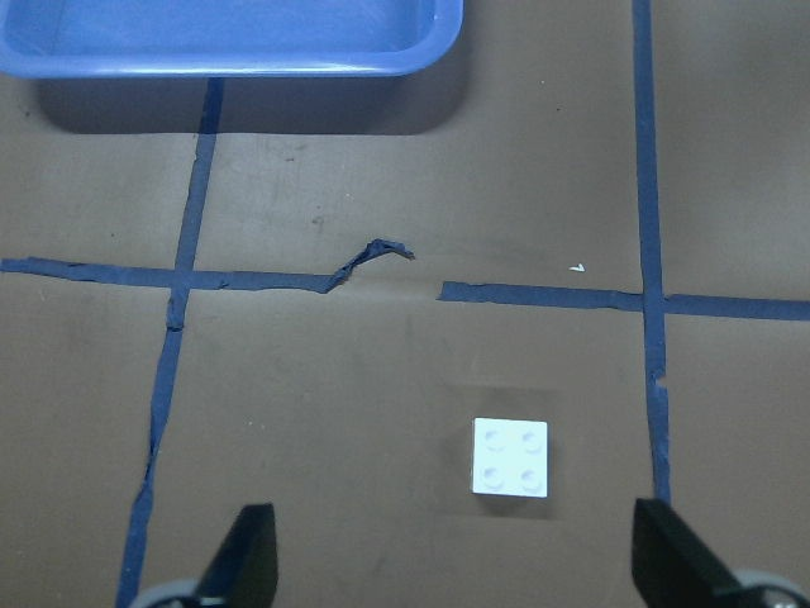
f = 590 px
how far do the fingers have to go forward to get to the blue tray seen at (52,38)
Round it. 21 centimetres
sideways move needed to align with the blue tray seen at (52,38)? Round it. 22 centimetres to the left
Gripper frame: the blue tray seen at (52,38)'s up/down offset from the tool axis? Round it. 19 centimetres up
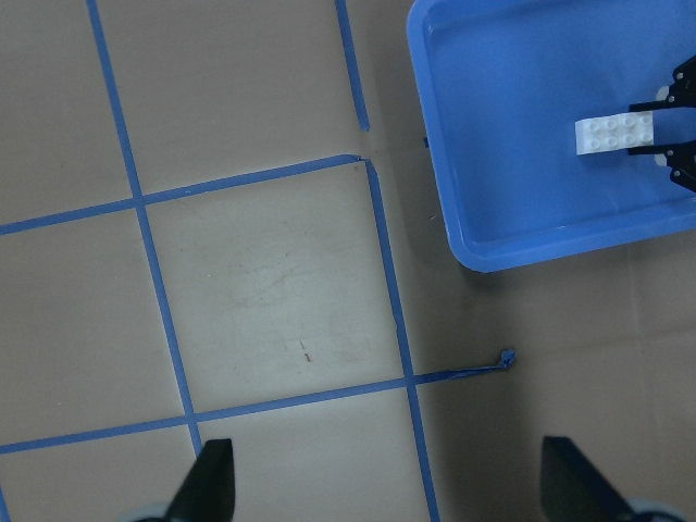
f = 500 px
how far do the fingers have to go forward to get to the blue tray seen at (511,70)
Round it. 35 centimetres
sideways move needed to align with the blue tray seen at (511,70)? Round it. 14 centimetres to the right
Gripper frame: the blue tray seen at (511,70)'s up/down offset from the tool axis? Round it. 21 centimetres up
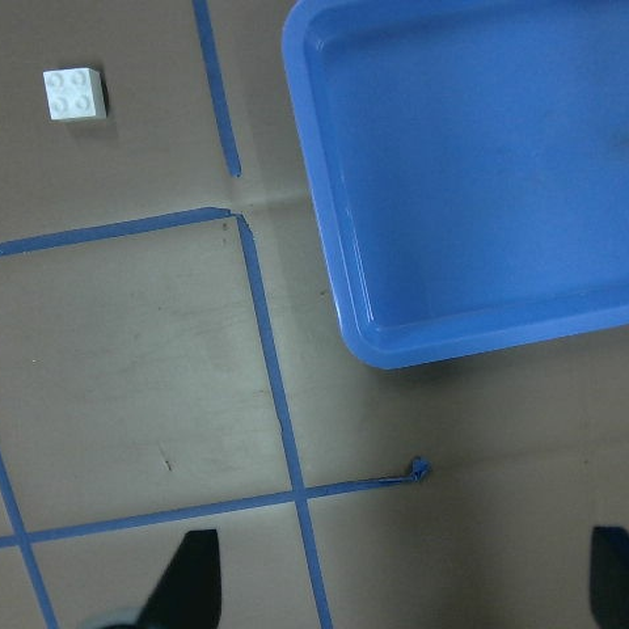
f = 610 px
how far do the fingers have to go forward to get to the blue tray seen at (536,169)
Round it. 31 centimetres
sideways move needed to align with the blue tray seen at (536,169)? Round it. 12 centimetres to the right
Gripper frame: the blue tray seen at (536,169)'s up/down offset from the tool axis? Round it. 13 centimetres up
